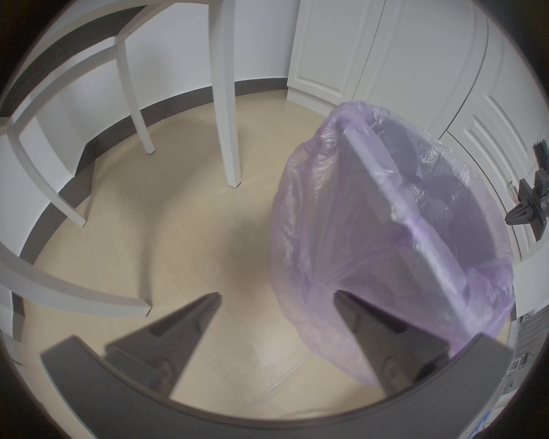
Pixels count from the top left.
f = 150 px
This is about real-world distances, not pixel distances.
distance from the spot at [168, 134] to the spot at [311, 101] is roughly 0.715 m
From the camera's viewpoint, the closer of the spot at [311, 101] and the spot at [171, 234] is the spot at [171, 234].
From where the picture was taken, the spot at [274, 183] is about 0.368 m away.
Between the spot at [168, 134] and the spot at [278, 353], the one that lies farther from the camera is the spot at [168, 134].
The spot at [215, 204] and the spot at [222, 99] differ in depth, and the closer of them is the spot at [222, 99].
